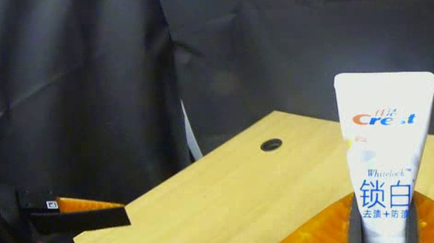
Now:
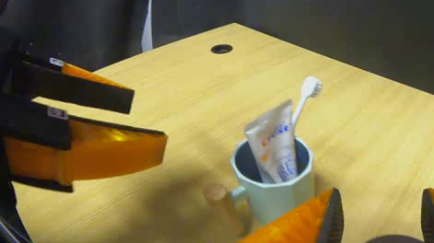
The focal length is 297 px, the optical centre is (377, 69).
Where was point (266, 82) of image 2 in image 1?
[330, 170]
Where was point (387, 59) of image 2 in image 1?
out of view
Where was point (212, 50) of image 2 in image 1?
[262, 147]
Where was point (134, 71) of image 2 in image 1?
[191, 185]
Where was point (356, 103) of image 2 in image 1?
[431, 172]
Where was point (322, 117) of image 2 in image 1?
hidden
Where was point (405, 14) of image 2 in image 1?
out of view
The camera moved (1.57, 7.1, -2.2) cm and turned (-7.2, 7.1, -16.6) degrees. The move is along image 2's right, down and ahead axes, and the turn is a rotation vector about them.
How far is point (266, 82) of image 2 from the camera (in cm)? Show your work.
Match in image 1: (330, 170)
Lens distortion: too large to triangulate
Estimated depth: about 49.4 cm
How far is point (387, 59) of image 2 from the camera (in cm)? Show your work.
Match in image 1: out of view, so can't triangulate
Estimated depth: about 51.4 cm
